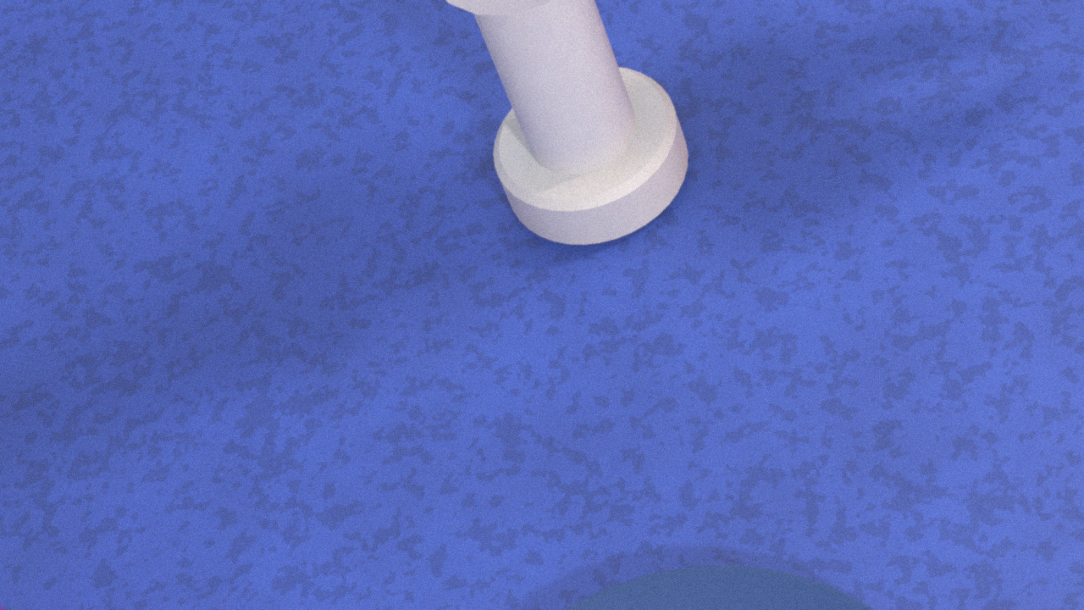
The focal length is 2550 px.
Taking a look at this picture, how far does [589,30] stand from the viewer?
1207 millimetres

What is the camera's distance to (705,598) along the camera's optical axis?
1.120 meters

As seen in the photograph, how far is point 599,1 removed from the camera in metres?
1.385

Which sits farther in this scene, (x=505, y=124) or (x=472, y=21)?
(x=472, y=21)

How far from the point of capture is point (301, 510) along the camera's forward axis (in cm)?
123.1

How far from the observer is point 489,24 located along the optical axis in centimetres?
119.2

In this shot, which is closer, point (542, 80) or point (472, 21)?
point (542, 80)

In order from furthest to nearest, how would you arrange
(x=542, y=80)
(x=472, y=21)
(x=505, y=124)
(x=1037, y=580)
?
(x=472, y=21) > (x=505, y=124) > (x=542, y=80) > (x=1037, y=580)

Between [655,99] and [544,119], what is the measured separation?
0.074 metres

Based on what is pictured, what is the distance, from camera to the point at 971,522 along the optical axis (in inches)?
44.48

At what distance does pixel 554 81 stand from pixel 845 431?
0.215 m

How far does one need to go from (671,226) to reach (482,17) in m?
0.158

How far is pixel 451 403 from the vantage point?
1.246m

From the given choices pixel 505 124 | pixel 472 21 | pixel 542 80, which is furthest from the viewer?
pixel 472 21

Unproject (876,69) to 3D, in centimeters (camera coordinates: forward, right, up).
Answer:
(130.4, 17.0, 12.0)

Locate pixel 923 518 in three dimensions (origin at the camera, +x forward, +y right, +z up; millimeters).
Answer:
(1137, 170, -95)

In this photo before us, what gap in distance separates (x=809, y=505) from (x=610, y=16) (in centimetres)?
34.0

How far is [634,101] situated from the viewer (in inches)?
50.64

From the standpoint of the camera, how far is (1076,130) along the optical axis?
124.6cm

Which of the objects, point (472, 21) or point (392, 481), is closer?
point (392, 481)

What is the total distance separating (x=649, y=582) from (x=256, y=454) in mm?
236

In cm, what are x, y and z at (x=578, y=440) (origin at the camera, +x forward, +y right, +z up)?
(121.3, 1.7, -6.4)

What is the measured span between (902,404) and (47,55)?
1.887 ft
